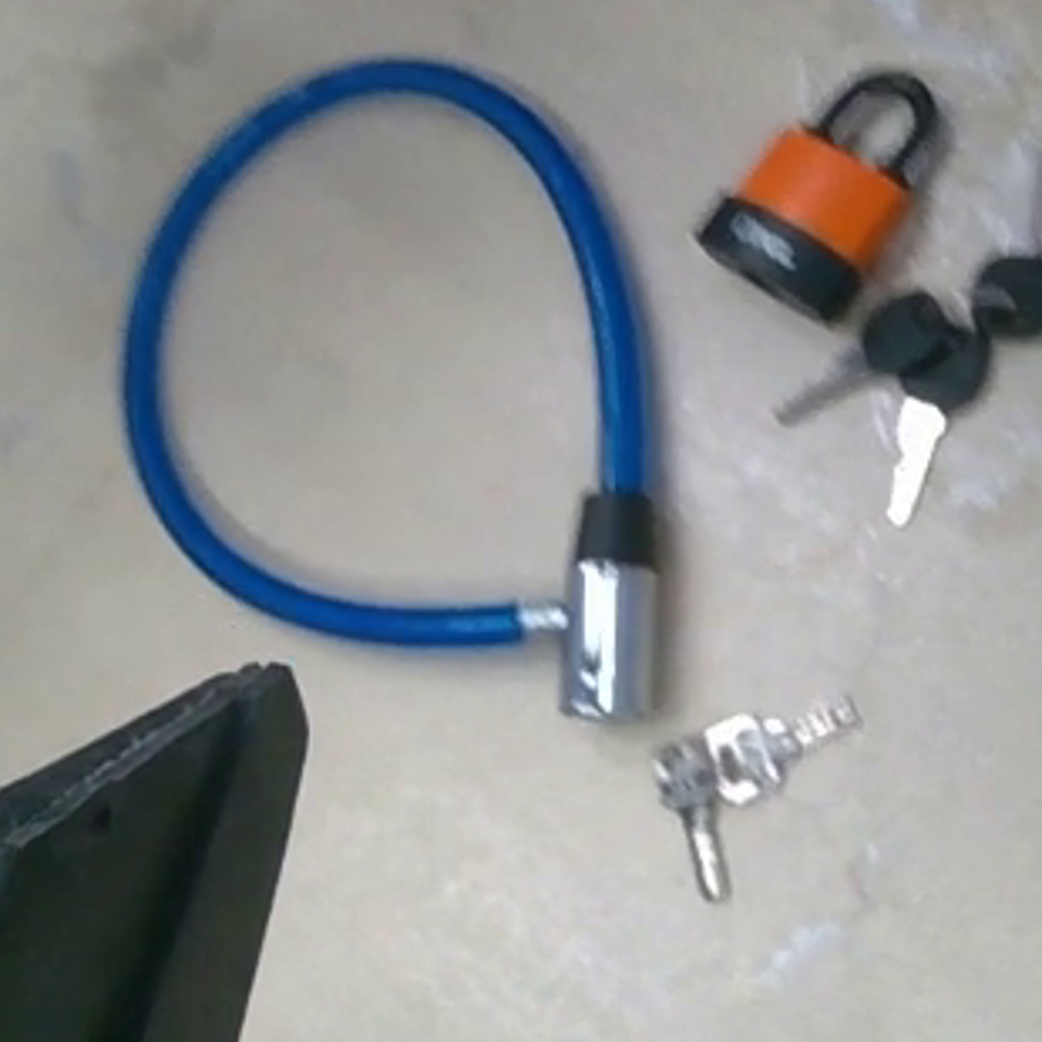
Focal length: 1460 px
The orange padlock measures 41 mm across.
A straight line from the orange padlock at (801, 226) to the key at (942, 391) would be 58 mm long.
